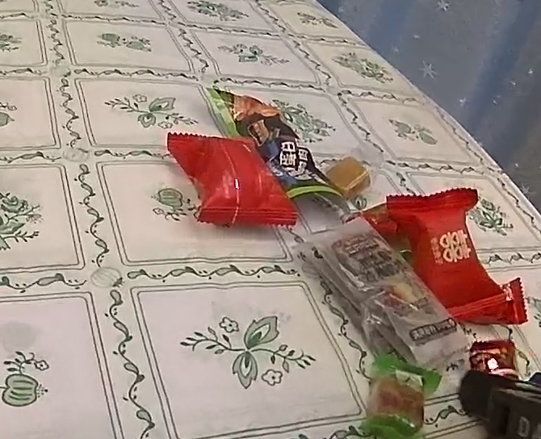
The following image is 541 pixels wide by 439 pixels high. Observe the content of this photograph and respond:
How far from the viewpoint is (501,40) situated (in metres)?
0.908

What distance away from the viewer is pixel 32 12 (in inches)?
16.49

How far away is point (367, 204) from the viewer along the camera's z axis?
0.358 meters

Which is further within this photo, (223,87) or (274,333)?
(223,87)

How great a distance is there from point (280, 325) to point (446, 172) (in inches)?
8.67

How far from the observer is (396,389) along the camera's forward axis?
0.770 ft

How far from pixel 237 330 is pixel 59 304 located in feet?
0.245

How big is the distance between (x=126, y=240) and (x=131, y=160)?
0.064 m

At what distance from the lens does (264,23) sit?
52.5 centimetres

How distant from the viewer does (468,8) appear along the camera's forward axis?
87.7 centimetres

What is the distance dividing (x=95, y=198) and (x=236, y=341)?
3.98 inches

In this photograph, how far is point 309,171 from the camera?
33.6 centimetres

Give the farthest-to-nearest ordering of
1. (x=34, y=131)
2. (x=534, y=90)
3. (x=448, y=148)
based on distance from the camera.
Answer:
(x=534, y=90) > (x=448, y=148) > (x=34, y=131)

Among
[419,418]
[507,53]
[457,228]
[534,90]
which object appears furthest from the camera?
[534,90]

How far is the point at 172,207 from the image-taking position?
29.5cm

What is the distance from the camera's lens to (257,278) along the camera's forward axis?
0.278 m

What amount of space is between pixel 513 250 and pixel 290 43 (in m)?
0.254

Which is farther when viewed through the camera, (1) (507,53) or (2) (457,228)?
(1) (507,53)

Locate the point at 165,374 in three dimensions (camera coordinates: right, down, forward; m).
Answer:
(-0.039, 0.058, 0.221)

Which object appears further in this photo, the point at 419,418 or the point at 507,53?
the point at 507,53

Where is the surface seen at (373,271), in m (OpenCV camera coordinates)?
(0.048, 0.023, 0.275)

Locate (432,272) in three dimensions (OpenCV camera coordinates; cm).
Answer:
(8.0, 2.4, 28.9)

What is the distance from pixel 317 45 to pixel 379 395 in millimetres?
359
